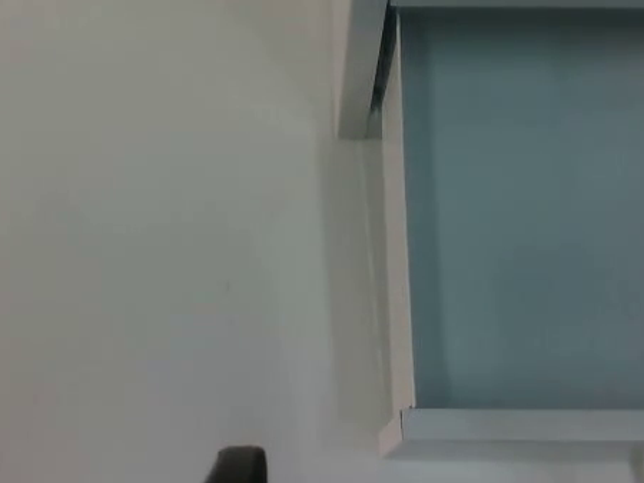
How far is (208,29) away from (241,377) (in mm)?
208

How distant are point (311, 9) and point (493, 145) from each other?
0.135 metres

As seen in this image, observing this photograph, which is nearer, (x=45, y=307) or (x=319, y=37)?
(x=45, y=307)

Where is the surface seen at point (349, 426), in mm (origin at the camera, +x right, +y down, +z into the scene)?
(13, 83, 394)

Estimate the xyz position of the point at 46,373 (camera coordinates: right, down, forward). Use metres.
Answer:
(-0.127, 0.061, 0.400)

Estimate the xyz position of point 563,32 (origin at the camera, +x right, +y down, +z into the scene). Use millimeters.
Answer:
(123, -107, 459)

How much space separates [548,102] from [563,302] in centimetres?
10.8

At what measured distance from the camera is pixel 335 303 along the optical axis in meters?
0.422

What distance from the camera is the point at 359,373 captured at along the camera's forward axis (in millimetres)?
406

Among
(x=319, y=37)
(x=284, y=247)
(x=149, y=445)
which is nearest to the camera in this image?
(x=149, y=445)

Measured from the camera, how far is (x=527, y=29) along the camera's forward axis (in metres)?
0.460

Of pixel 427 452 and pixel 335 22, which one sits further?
pixel 335 22

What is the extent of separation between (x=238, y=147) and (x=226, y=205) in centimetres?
3.5

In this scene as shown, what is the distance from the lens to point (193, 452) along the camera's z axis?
1.266 ft

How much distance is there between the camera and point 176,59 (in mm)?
487

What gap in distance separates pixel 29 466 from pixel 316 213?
0.181 m

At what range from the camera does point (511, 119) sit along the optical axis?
0.461m

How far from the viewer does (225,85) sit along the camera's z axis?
480 mm

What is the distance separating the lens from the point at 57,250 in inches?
16.92

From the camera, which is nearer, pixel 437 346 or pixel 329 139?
pixel 437 346

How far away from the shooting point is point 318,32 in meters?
0.499

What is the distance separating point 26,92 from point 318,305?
0.200 m

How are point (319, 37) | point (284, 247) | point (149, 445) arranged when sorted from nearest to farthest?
1. point (149, 445)
2. point (284, 247)
3. point (319, 37)
